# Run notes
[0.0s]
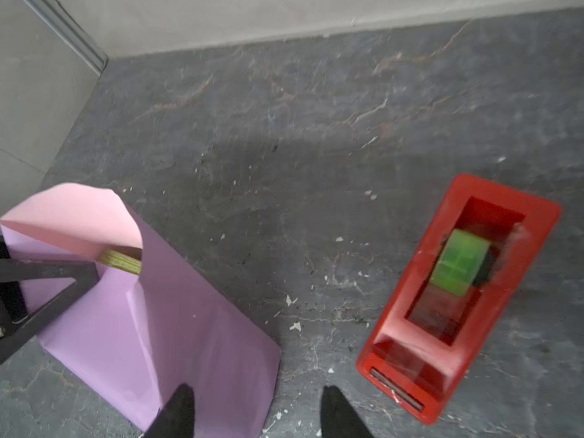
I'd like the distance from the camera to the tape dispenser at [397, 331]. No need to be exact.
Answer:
It's 206 mm away.
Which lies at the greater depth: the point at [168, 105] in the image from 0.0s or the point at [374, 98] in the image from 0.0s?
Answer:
The point at [168, 105] in the image from 0.0s lies farther out.
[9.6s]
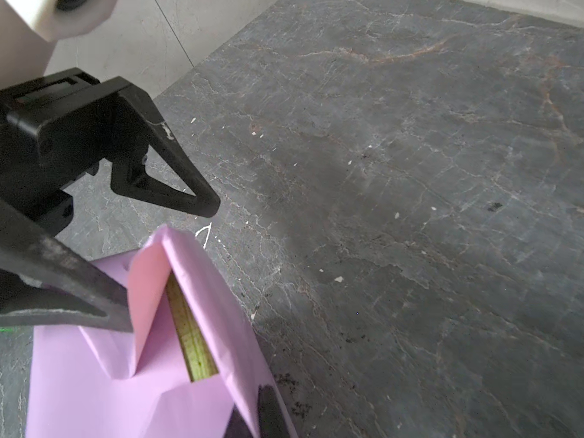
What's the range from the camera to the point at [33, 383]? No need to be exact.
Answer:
Depth: 109 mm.
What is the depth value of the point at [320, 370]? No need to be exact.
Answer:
Roughly 208 mm from the viewpoint.
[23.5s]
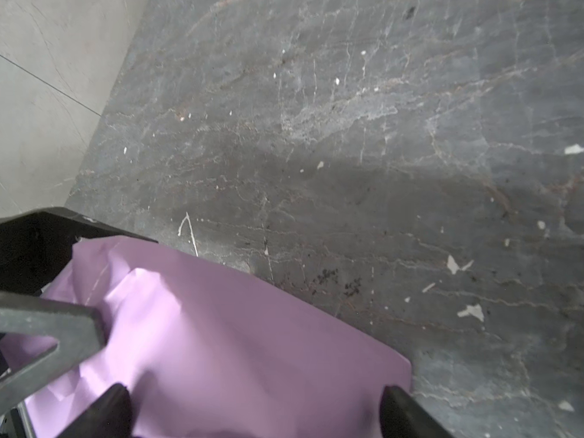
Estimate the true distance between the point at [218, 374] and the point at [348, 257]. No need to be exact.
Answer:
About 138 mm apart.
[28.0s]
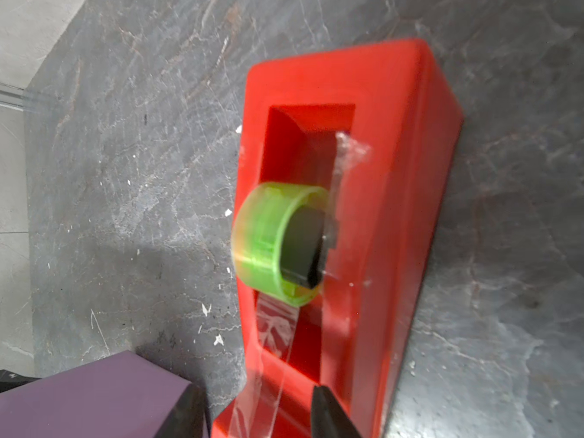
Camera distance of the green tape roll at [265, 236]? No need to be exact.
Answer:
Somewhere near 86 mm.
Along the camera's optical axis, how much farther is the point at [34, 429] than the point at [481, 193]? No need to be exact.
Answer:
Estimated 43 mm.
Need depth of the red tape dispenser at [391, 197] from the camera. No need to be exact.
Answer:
Approximately 82 mm.
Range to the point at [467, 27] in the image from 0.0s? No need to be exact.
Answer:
The camera is 346 mm from the point at [467, 27] in the image from 0.0s.
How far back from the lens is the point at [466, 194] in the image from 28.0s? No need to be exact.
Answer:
126 mm, roughly.
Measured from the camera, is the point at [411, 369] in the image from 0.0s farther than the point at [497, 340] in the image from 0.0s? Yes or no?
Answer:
No.
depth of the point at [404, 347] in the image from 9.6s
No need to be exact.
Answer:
Its depth is about 201 mm.
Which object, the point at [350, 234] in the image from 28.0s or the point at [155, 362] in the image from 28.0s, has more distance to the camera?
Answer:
The point at [155, 362] in the image from 28.0s, it's more distant.
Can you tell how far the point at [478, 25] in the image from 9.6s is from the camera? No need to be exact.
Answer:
The camera is 335 mm from the point at [478, 25] in the image from 9.6s.
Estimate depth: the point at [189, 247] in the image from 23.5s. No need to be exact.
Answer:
The point at [189, 247] in the image from 23.5s sits about 286 mm away.
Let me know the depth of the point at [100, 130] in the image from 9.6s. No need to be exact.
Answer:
Around 153 mm.
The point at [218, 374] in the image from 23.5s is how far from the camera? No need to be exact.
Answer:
Approximately 79 mm.
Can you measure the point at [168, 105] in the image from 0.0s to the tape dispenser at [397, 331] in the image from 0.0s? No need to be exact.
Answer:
About 470 mm apart.
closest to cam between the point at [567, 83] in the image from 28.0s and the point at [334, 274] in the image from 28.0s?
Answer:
That's the point at [334, 274] in the image from 28.0s.
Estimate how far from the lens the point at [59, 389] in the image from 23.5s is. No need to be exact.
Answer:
It's 101 mm away.
